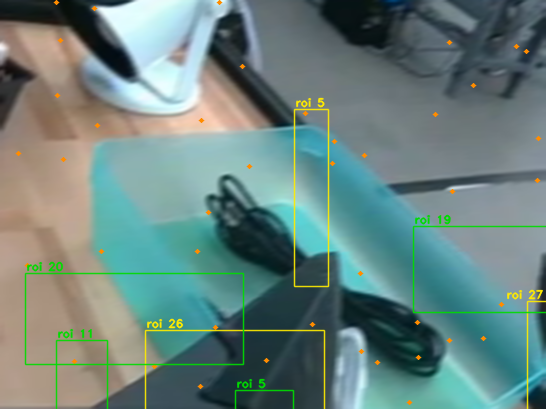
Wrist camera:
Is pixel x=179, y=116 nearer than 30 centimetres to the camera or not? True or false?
False
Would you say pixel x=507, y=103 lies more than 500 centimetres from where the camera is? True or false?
False
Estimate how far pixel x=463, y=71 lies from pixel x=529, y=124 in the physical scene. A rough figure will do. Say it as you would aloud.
Fifty centimetres
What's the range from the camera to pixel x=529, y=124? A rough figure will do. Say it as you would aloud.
Three hundred thirty centimetres
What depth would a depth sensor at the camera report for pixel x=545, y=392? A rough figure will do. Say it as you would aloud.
Thirty-eight centimetres
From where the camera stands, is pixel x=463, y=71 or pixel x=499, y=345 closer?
Pixel x=499, y=345
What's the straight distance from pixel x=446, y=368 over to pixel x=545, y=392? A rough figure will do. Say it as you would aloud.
Seven centimetres
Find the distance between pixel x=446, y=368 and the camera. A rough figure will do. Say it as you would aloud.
Forty centimetres
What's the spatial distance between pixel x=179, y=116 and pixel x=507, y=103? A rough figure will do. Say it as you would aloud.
Three hundred twenty-six centimetres
